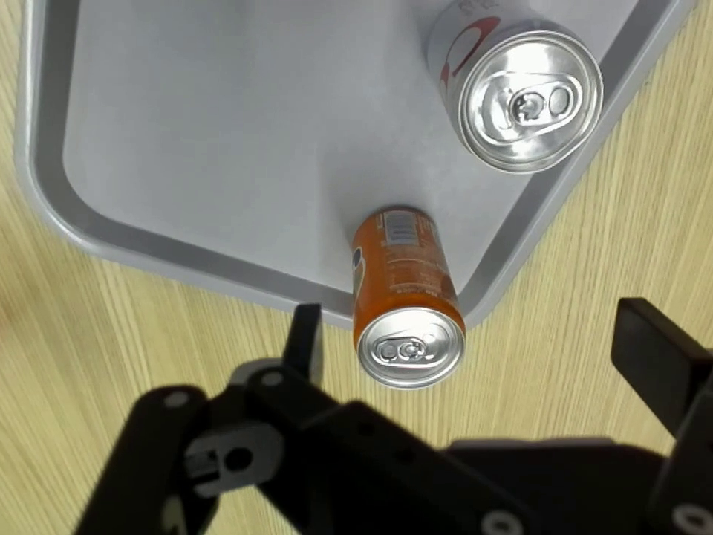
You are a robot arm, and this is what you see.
(1) Which way, right or left, should the robot turn its wrist to bring the grey tray at (x=220, y=148) to the middle of the picture?
Solution: Left
(2) If one arm comes in from the left edge of the photo and another from the right, which arm is farther from the grey tray at (x=220, y=148), left or right?
Solution: Right
